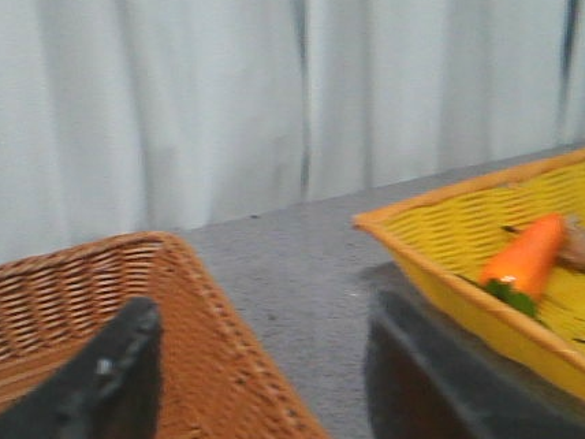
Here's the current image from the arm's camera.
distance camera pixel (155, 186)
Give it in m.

0.660 metres

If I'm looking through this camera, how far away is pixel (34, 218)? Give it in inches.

24.0 inches

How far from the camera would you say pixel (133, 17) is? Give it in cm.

60.3 centimetres

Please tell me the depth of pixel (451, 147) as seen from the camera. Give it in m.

0.768 metres

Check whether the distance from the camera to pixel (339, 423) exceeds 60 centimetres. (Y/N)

N

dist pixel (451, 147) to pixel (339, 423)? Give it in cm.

43.3 centimetres

